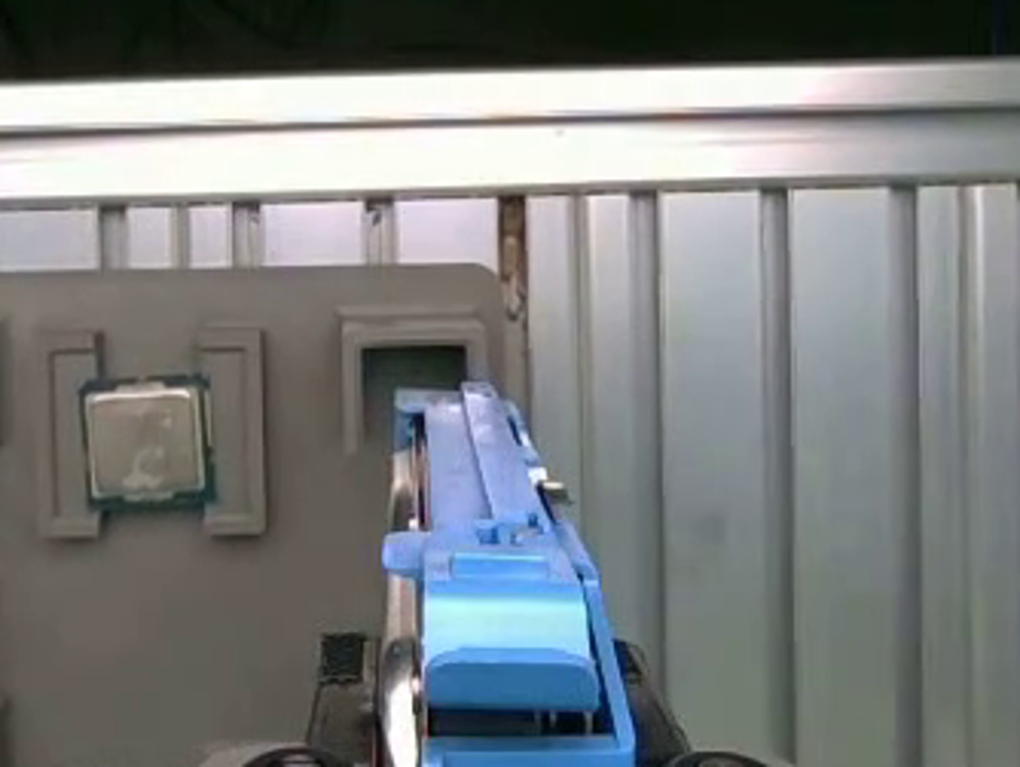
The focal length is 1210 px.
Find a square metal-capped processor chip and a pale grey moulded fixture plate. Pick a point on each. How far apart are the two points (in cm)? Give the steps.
Square metal-capped processor chip: pixel (148, 447), depth ≈ 34.2 cm
Pale grey moulded fixture plate: pixel (163, 664), depth ≈ 35.3 cm
Difference across the image ≈ 6.6 cm
Depth difference = 35.3 - 34.2 = 1.1 cm
Distance = √(difference across the image² + depth difference²) = √(6.6² + 1.1²) = 6.7 cm
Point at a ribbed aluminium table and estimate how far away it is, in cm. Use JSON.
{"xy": [957, 478], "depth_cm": 37.0}
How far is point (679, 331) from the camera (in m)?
0.37
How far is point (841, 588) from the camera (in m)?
0.37
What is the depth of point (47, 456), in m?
0.34
